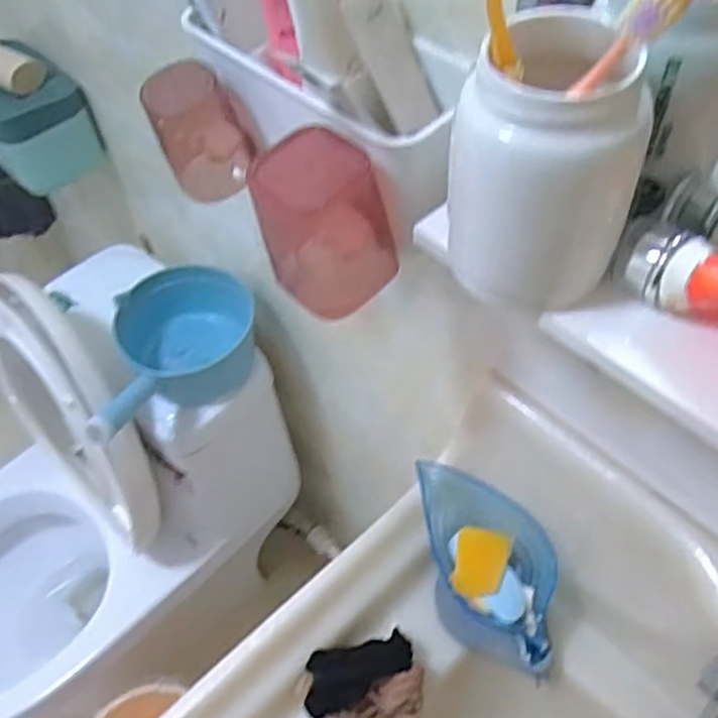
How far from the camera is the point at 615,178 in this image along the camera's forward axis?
1.036ft

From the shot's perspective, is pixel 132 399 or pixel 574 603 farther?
pixel 132 399

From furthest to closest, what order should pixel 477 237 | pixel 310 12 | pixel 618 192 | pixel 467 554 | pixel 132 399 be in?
pixel 132 399 > pixel 467 554 > pixel 310 12 > pixel 477 237 > pixel 618 192

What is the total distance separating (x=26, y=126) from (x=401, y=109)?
0.76m

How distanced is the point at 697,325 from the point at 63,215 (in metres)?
1.65

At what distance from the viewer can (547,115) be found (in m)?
0.29

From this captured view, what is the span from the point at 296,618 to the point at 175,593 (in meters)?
0.56

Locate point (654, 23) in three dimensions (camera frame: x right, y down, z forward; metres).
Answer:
(0.094, -0.107, 0.225)

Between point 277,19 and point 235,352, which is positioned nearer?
point 277,19

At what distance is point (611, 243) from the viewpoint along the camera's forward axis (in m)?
0.35

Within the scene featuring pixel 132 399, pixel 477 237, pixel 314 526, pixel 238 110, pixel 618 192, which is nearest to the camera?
pixel 618 192

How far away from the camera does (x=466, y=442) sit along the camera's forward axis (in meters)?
0.63

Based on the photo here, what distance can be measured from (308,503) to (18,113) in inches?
31.61

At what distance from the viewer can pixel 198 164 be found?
0.52 meters

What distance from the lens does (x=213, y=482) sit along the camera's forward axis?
98.4 cm

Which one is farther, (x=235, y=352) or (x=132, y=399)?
(x=235, y=352)

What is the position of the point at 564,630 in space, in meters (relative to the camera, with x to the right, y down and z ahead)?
(0.173, 0.230, 0.599)

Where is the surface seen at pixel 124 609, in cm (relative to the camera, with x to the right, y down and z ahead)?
(-36.0, 38.5, 108.8)

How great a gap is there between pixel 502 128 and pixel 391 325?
41.8 cm

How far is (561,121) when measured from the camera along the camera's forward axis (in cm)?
29.2

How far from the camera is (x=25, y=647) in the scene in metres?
1.31

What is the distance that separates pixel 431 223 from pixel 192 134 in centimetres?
21.9

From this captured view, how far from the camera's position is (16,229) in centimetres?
171.3
